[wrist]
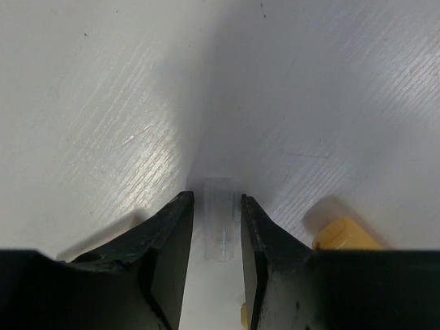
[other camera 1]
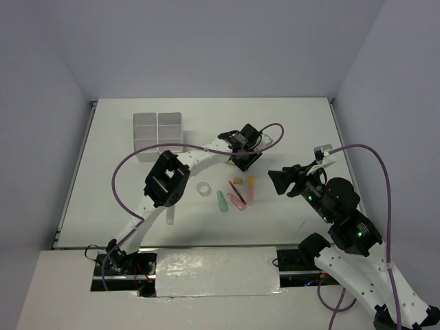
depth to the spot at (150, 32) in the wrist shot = 0.13 m
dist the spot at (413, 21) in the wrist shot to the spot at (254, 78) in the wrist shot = 0.06 m
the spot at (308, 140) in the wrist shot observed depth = 0.14 m
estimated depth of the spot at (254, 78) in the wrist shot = 0.13 m
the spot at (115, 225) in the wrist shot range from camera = 0.16 m
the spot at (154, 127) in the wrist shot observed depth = 0.14 m
